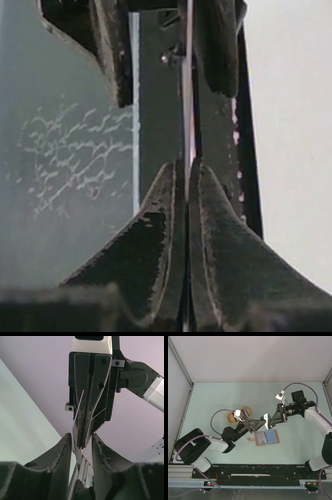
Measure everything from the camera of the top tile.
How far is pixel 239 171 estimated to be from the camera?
0.446 m

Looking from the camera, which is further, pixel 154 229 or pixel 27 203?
pixel 27 203

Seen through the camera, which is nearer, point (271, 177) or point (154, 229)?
point (154, 229)

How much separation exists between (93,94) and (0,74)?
0.277 metres

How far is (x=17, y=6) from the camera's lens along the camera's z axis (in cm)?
86.0

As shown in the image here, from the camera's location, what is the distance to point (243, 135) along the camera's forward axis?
1.479 ft

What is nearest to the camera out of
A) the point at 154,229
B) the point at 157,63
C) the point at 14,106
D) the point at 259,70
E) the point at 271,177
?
the point at 154,229

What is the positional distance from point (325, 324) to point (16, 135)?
760 mm

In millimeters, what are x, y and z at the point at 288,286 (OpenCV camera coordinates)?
(16, 15, 77)

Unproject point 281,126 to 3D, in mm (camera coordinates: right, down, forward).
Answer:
(82, -28, 424)

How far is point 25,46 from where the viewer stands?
80.4cm

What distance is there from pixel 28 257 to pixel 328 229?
387 mm

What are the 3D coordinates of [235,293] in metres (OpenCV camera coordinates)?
(0.009, 0.015, 0.075)

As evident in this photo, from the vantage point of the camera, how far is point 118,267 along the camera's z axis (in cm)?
8.5

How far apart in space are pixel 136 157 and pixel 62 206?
12.8cm

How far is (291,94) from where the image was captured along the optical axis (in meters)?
0.422

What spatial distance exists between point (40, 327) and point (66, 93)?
0.662 meters

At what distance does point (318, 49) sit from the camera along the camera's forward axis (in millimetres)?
409

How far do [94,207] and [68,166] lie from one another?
78mm

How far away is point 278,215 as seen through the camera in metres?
0.409

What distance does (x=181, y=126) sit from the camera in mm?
507

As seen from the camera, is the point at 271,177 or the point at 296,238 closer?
the point at 296,238

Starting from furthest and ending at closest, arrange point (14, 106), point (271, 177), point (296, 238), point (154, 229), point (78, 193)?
point (14, 106) → point (78, 193) → point (271, 177) → point (296, 238) → point (154, 229)
